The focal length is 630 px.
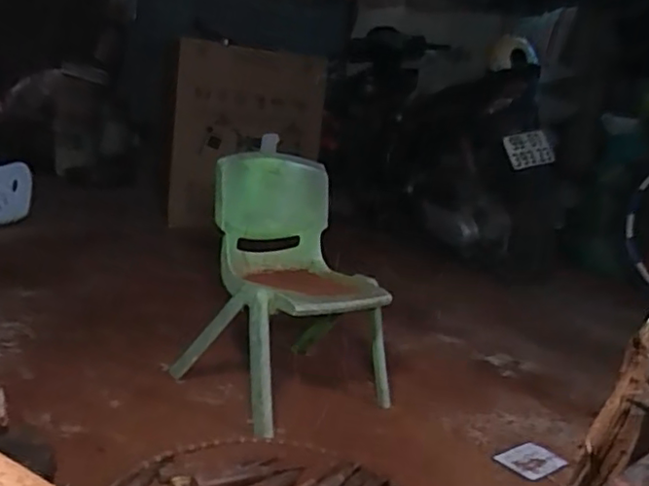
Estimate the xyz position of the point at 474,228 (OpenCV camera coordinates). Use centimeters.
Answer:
(60.7, -5.7, 255.4)

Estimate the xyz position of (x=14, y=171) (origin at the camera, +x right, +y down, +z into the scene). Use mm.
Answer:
(-1304, -300, 2645)

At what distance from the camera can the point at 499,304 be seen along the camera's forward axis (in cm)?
209.8

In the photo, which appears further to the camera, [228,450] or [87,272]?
[87,272]

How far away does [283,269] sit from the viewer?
1.46 metres

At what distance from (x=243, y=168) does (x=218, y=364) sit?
46.1 centimetres

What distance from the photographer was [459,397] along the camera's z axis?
1.40m

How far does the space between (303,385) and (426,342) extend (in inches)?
20.04

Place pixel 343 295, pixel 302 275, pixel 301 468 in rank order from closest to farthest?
pixel 301 468 < pixel 343 295 < pixel 302 275

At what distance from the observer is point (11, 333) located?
1600 millimetres

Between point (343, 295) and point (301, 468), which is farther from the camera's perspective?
point (343, 295)

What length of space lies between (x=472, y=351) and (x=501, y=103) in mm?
970

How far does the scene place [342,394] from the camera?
146.3 centimetres

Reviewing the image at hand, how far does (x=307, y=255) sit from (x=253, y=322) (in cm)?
30.2

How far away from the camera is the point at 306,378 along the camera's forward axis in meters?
1.50

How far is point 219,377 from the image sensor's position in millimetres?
1398

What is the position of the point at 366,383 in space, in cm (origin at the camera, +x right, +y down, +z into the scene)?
(10.0, 33.6, 150.5)

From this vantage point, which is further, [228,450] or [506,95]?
[506,95]

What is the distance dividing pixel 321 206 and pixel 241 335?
0.37 meters

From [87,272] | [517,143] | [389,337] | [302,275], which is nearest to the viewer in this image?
[302,275]

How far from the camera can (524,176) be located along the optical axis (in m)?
2.48

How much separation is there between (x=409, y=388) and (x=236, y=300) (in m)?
0.48

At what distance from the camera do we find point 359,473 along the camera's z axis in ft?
3.57
